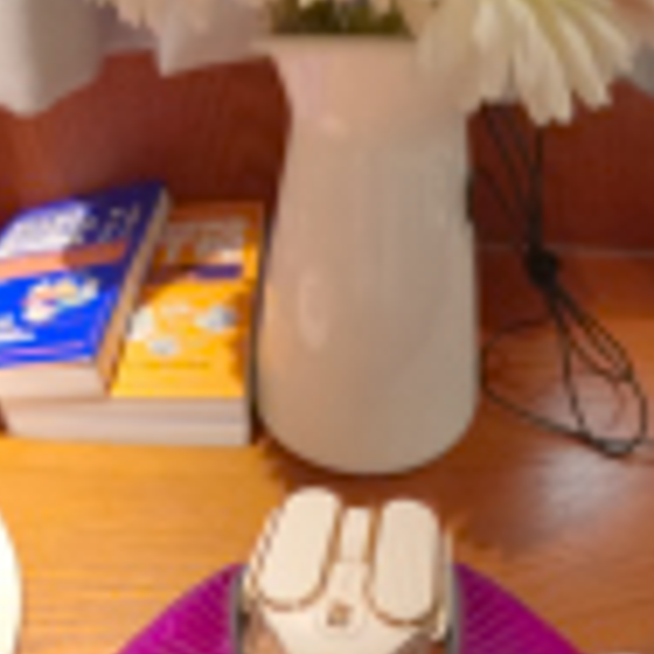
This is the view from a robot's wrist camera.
Tell me if the spot at pixel (546, 601) is nearer to the camera than 10 cm. Return a boolean. -> false
Need depth of the spot at pixel (337, 483) from the camera. Reply in plain English. -> The camera sees the spot at pixel (337, 483) at a depth of 31.7 cm.
Can you tell me which is farther away, the spot at pixel (490, 156) or the spot at pixel (427, 379)? Reply in plain English. -> Of the spot at pixel (490, 156) and the spot at pixel (427, 379), the one farther from the camera is the spot at pixel (490, 156).
Does the gap between the lens and the spot at pixel (100, 539) exceed 40 cm? Return a boolean. -> false
